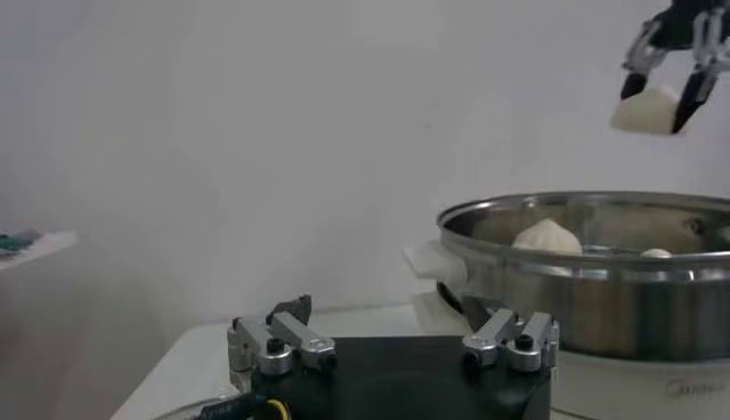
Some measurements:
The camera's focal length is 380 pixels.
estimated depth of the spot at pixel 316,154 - 25.9 in.
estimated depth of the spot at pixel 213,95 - 24.8 in.
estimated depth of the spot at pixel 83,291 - 26.9 in.
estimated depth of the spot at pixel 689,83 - 15.0 in.
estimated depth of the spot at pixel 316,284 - 27.8 in.
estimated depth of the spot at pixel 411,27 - 24.6 in.
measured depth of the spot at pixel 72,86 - 24.2 in.
